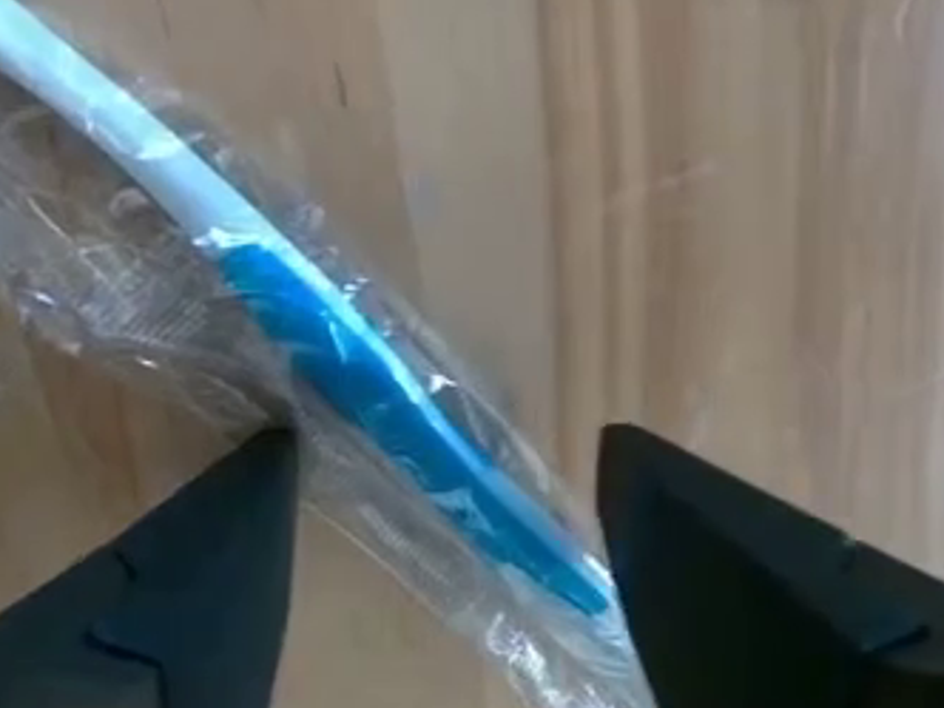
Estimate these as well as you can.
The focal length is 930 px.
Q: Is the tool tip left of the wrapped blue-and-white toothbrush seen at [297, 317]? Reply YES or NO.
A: NO.
